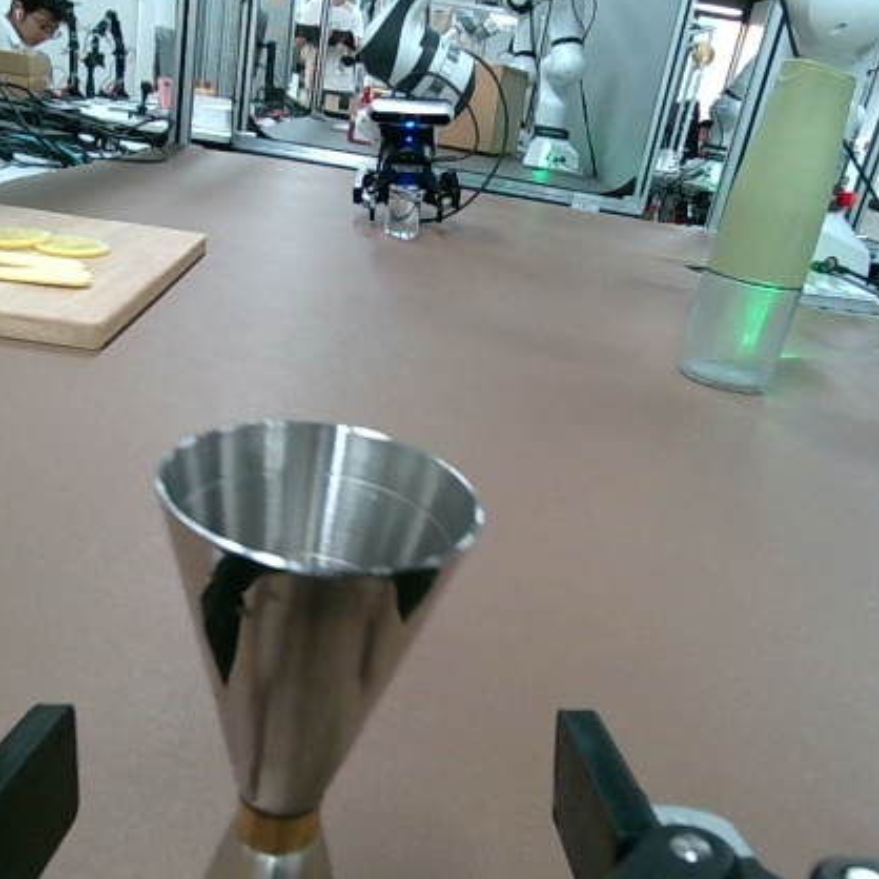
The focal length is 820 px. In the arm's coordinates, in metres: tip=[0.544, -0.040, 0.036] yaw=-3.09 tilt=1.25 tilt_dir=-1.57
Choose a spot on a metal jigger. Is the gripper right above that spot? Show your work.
Metal jigger: at (318, 535)
Where the gripper would land: (319, 724)
Gap right in the picture ≈ -0.004 m
Gap up in the picture ≈ -0.006 m (measured in the arm's xy plane; from this camera angle, the point appears above the landing spot)
Picture right, in the arm's axes = (cos(yaw), sin(yaw)) = (cos(-3.09), sin(-3.09)) = (-0.999, -0.052)
Picture up, in the arm's axes = (-sin(yaw), cos(yaw)) = (0.052, -0.999)
Move = gap right × picture right + gap up × picture up = -0.004 × (-0.999, -0.052) + (-0.006) × (0.052, -0.999) = (0.004, 0.006) m
Target = tip + move = (0.544, -0.040) + (0.004, 0.006) = (0.548, -0.034) m
Distance to move = √(0.004² + 0.006²) = 0.007 m
Lined up (within 0.02 m)? 0.007 < 0.02, so yes
